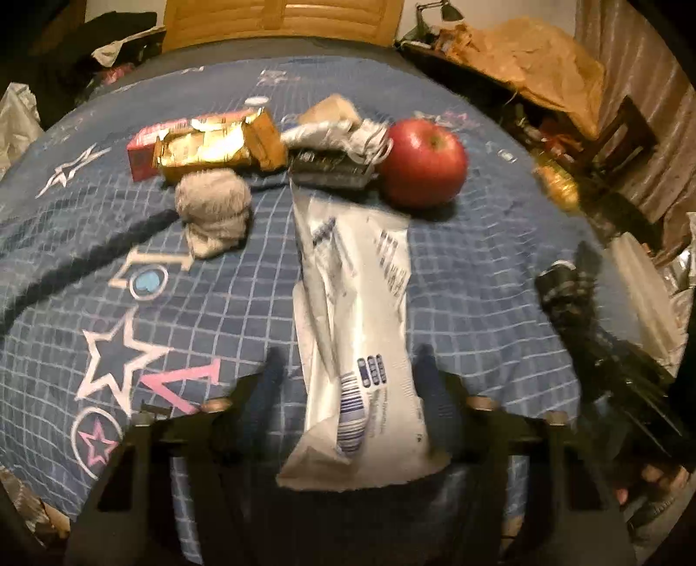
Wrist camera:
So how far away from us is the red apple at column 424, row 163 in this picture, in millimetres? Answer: It's about 166 mm away.
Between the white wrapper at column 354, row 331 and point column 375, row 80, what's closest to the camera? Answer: Looks like the white wrapper at column 354, row 331.
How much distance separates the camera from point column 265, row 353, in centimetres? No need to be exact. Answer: Looks like 12 cm.
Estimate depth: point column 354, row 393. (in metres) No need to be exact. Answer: Estimated at 0.09 m.
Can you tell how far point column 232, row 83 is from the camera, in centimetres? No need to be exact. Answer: Its depth is about 38 cm.
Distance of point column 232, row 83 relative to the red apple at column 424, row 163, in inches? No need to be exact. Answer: About 19 in, straight-line.
